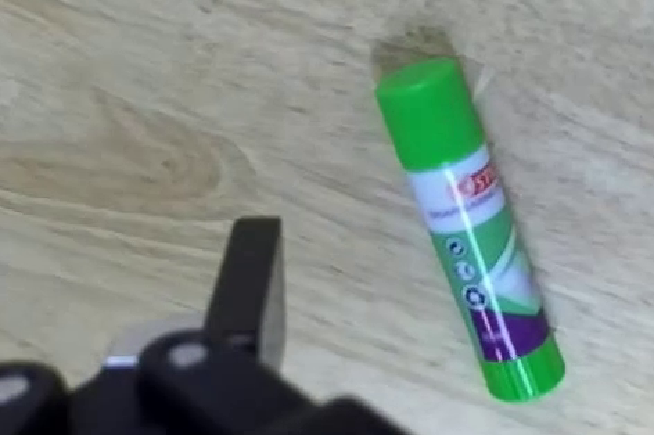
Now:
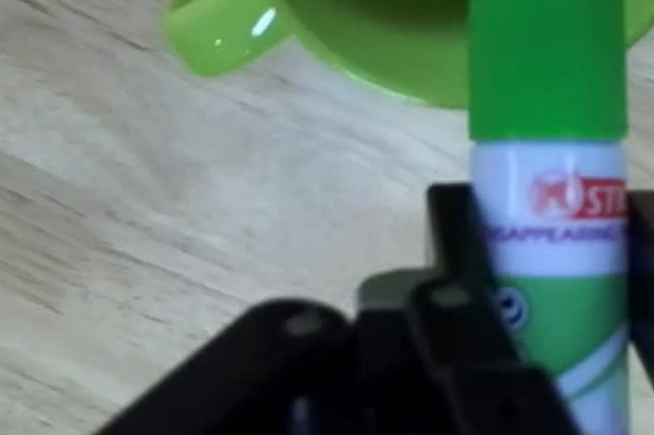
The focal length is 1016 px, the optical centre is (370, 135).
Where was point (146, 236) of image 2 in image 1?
out of view
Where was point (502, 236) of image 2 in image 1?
moved
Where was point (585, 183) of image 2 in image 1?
moved
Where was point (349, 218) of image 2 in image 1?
out of view
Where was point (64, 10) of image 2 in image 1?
out of view
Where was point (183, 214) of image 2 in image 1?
out of view
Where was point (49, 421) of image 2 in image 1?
out of view
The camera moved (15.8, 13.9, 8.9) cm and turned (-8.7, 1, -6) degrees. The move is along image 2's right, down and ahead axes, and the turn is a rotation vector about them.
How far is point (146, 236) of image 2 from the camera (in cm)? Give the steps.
In image 1: out of view, so can't triangulate
Depth: about 33.1 cm
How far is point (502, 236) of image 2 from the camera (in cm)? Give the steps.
In image 1: it moved, so can't triangulate
Depth: about 15.4 cm
